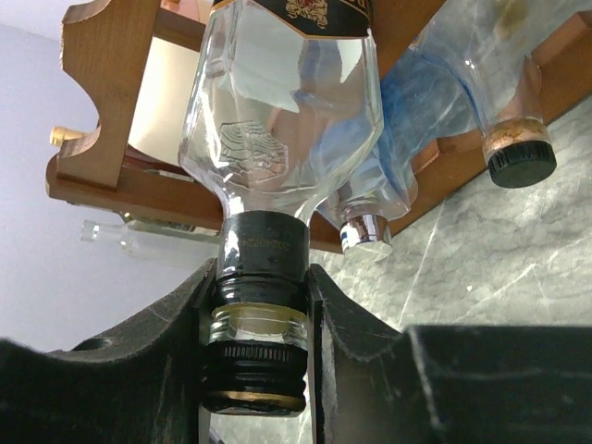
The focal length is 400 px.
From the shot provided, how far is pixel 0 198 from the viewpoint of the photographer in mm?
770

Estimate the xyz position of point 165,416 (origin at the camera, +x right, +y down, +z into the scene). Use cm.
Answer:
(-2.4, 3.5, 7.2)

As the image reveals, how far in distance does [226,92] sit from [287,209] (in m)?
0.045

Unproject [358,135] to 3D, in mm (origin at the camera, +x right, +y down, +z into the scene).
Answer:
(22, -31, 146)

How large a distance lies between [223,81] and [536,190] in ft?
0.657

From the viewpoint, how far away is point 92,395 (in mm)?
49

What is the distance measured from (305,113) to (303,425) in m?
0.379

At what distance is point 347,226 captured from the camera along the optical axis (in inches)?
11.06

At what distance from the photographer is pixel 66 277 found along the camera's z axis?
31.43 inches

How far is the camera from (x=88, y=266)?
820 mm

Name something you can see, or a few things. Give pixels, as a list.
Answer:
- black-capped clear bottle (517,162)
- black-necked clear bottle (283,111)

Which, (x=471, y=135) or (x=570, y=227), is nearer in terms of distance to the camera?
(x=570, y=227)

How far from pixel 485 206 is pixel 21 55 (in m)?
0.965

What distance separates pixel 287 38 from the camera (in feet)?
0.461

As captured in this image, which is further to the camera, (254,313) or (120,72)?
(120,72)

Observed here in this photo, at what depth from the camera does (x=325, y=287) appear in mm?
113

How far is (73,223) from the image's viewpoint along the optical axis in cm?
82.0

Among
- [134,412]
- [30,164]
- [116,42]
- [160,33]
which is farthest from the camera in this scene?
[30,164]
